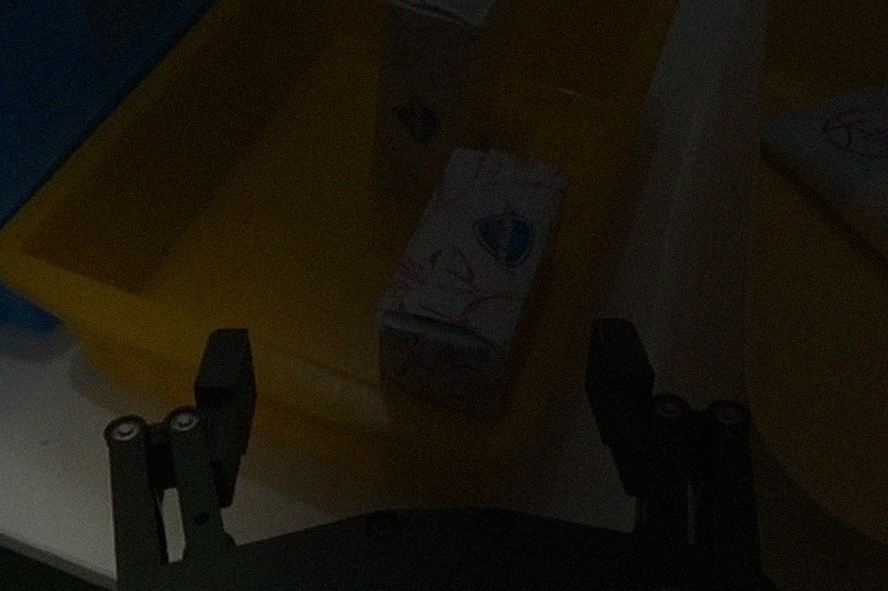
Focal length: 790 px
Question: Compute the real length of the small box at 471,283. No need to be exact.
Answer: Approximately 3 in

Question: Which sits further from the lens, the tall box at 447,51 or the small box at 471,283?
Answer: The tall box

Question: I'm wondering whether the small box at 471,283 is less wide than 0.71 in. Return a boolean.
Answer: False

